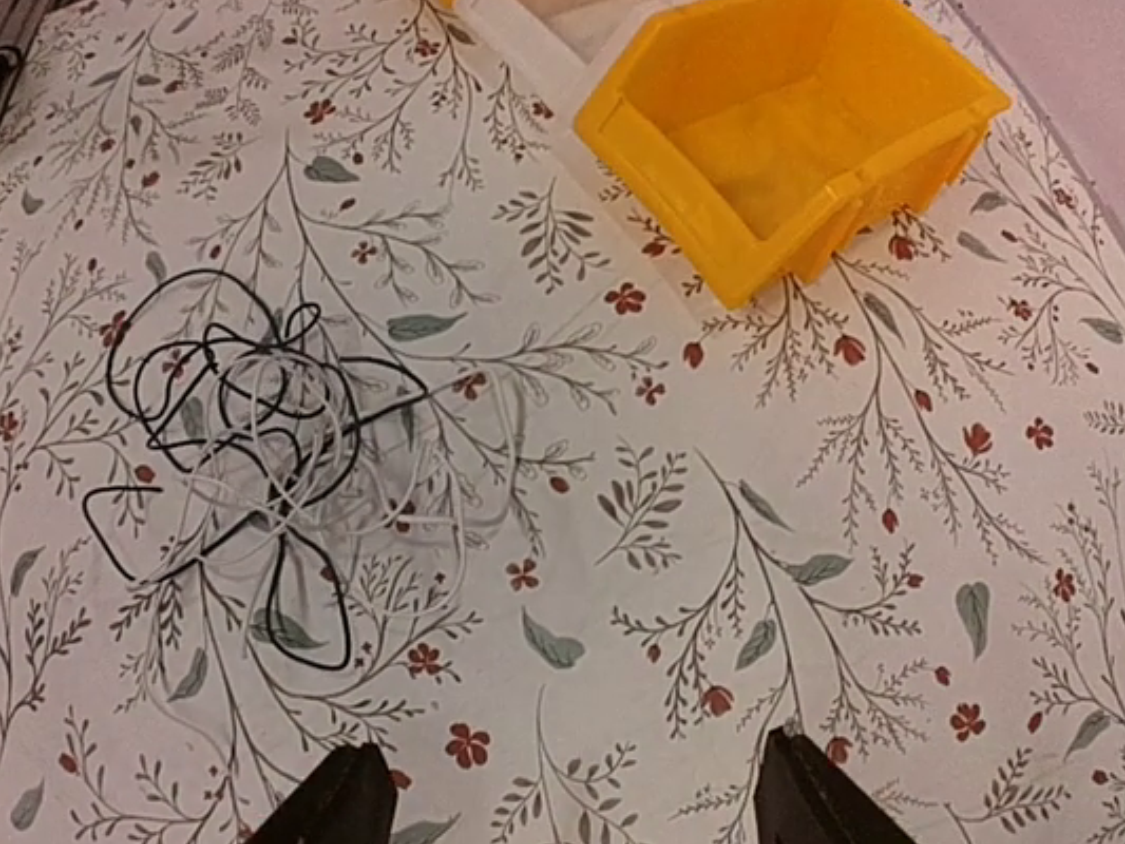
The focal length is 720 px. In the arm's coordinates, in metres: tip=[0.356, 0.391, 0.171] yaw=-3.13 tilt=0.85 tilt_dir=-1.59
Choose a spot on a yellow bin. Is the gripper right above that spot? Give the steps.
Yellow bin: pixel (794, 108)
Where the gripper would land: (557, 735)
Error right in the picture ≈ 0.140 m
Error up in the picture ≈ 0.307 m
Picture right, in the arm's axes = (cos(yaw), sin(yaw)) = (cos(-3.13), sin(-3.13)) = (-1.000, -0.012)
Picture up, in the arm's axes = (-sin(yaw), cos(yaw)) = (0.012, -1.000)
Move = error right × picture right + error up × picture up = 0.140 × (-1.000, -0.012) + 0.307 × (0.012, -1.000) = (-0.136, -0.309) m
Target = tip + move = (0.356, 0.391) + (-0.136, -0.309) = (0.220, 0.082) m
Length of the move = √((-0.136)² + (-0.309)²) = 0.338 m
Lined up (within 0.02 m)? 0.338 ≥ 0.02, so no
